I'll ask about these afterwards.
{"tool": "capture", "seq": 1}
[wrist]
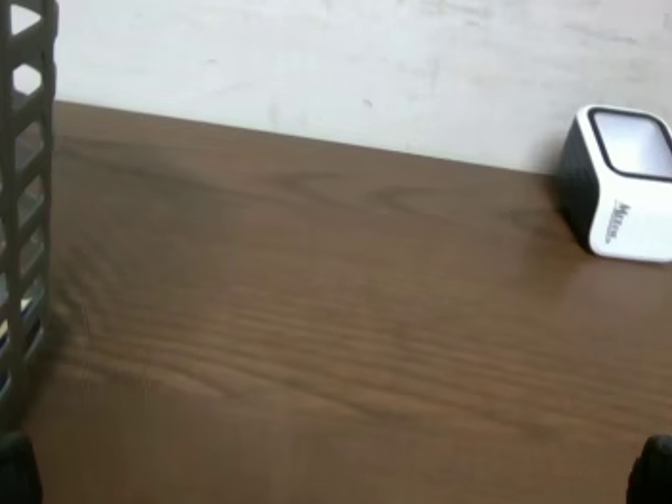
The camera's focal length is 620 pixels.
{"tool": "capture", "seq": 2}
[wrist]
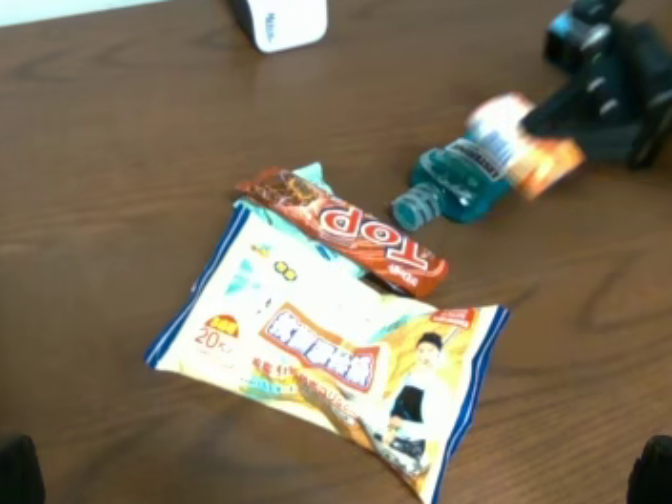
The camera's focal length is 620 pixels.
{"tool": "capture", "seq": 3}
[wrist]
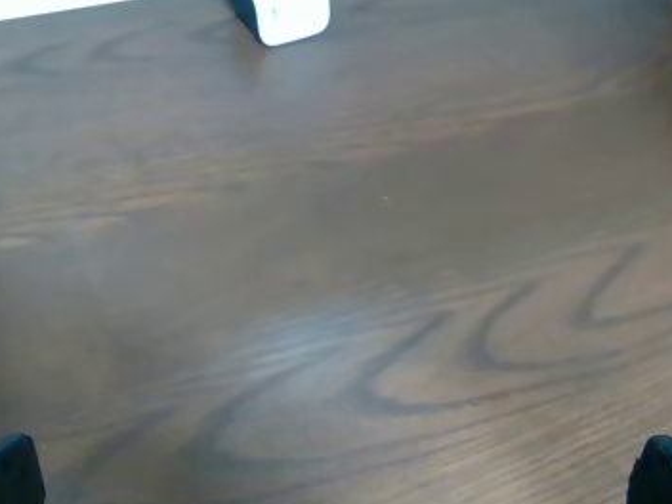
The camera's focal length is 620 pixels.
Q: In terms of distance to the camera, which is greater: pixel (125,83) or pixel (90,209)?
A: It would be pixel (125,83).
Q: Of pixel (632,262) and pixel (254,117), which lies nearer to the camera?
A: Pretty sure it's pixel (632,262).
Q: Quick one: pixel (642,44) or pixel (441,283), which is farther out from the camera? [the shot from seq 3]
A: Looks like pixel (642,44).
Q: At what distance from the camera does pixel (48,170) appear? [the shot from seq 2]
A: I'd say 55.6 centimeters.
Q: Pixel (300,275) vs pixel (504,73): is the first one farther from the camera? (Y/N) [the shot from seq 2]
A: N.
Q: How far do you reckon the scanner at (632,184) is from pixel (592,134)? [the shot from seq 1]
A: Best guess: 5.8 centimeters.
